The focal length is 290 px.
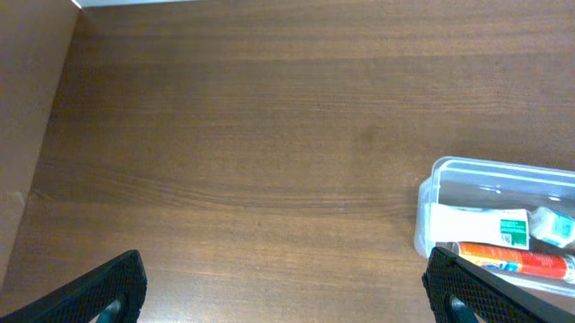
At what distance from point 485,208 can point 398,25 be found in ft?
1.110

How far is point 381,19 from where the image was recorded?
524mm

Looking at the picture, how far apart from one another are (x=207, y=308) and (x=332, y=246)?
213 millimetres

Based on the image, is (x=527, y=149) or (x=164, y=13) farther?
(x=164, y=13)

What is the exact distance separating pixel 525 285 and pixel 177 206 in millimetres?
525

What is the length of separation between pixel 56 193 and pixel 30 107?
0.171 metres

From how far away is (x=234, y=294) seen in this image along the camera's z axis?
1.445 feet

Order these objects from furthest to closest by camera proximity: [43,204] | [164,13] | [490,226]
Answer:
[164,13], [43,204], [490,226]

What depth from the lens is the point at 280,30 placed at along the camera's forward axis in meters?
0.547

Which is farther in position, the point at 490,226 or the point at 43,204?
the point at 43,204

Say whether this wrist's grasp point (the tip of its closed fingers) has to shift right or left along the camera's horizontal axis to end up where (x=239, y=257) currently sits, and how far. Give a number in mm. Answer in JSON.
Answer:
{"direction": "left", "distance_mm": 75}

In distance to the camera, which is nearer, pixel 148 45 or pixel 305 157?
pixel 305 157

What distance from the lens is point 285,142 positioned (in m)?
0.491

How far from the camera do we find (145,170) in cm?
51.4

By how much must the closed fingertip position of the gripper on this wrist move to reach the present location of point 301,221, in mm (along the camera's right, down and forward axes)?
(21, 58, 359)

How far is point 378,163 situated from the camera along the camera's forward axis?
0.461m

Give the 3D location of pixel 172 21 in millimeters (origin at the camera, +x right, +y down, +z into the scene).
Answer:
(-235, -285, 588)

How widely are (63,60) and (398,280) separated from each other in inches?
29.87

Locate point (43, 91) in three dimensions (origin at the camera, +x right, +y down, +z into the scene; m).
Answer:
(-0.478, -0.137, 0.563)

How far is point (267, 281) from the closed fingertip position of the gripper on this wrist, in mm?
375

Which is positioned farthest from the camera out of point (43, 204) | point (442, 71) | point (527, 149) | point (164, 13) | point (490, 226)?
point (164, 13)

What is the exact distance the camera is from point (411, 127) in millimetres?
468

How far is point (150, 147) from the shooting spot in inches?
20.63

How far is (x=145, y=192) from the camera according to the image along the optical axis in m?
0.503

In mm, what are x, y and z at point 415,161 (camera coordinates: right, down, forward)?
(198, -2, 454)

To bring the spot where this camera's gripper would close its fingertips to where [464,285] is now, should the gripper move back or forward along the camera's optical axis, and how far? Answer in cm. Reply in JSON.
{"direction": "back", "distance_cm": 2.0}

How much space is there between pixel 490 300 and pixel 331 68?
490mm
